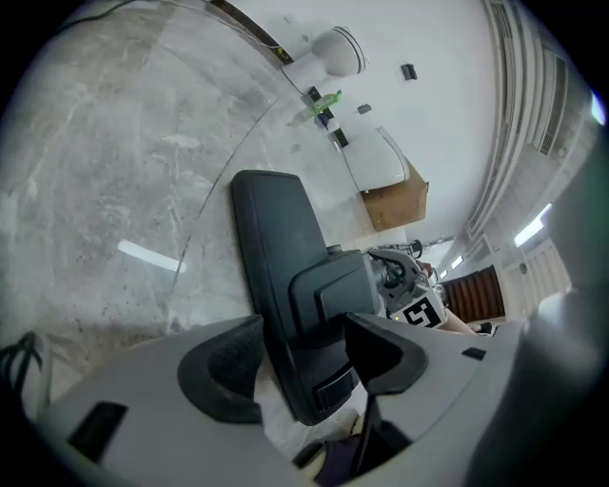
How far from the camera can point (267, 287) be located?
3.91 inches

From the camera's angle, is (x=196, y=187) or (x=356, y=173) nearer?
(x=196, y=187)

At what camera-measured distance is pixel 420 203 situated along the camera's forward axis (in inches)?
48.38

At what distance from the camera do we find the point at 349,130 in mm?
1399

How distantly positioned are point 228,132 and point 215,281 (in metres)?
0.16

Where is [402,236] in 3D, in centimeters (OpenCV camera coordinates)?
(189.9, -19.5, 243.4)

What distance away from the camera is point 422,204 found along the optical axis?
1243 mm

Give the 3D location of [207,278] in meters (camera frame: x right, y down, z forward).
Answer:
(-0.065, 0.022, 0.088)

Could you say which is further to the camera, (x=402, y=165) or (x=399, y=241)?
(x=399, y=241)

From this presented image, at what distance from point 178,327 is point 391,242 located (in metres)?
3.06

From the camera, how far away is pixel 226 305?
93mm

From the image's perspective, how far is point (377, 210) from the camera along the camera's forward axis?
1422mm

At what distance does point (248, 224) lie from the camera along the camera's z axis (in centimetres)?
10.6

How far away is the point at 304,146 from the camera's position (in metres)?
0.33

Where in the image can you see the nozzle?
(277, 248)

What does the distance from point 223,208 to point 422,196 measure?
170.8cm

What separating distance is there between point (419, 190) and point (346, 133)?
1067 millimetres
